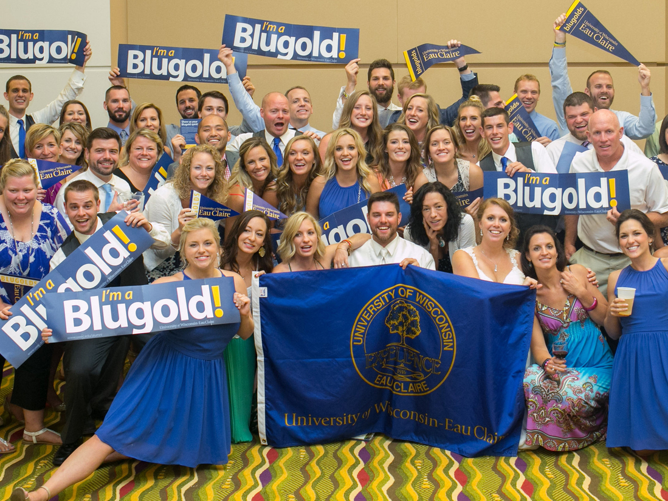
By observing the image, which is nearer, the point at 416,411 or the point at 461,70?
the point at 416,411

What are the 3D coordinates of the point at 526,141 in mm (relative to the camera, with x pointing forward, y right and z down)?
(5998, 1331, -752)

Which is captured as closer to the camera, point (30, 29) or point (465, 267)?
point (465, 267)

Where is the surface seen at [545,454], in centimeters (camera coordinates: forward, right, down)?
(447, 109, 105)

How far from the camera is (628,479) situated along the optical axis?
13.6 feet

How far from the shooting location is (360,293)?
4623 mm

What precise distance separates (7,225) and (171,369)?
3.73 feet

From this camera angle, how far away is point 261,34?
713 cm

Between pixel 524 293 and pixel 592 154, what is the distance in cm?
134

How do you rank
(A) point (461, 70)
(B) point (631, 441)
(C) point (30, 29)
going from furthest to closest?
1. (C) point (30, 29)
2. (A) point (461, 70)
3. (B) point (631, 441)

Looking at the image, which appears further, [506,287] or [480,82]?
[480,82]

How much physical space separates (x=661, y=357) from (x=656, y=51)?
544 centimetres

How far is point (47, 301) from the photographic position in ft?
13.8

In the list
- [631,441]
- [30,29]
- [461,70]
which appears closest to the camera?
[631,441]

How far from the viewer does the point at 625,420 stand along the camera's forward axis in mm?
4317

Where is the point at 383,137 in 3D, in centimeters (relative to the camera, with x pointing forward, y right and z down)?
(553, 32, -71)

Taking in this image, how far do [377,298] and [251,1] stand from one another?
5432 mm

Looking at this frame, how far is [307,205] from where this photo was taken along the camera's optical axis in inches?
216

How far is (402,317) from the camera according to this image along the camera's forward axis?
4.62m

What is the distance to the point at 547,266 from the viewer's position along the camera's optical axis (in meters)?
4.58

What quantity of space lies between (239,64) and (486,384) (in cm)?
406

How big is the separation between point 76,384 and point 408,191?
2117 millimetres

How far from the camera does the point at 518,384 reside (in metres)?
4.45
